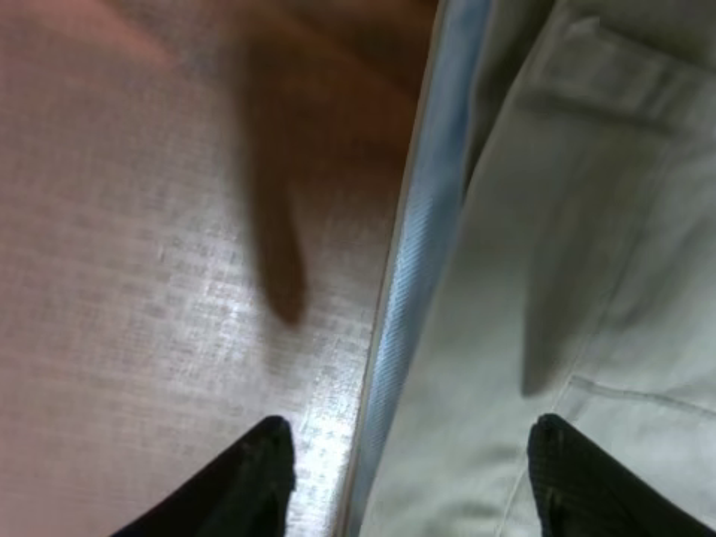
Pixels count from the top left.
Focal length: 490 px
**Question:** Sideways and up-down adjustment to point the claw at the fabric seen at (658, 311) in inches?
**Answer:** Just 2.4 inches to the right and 0.5 inches up.

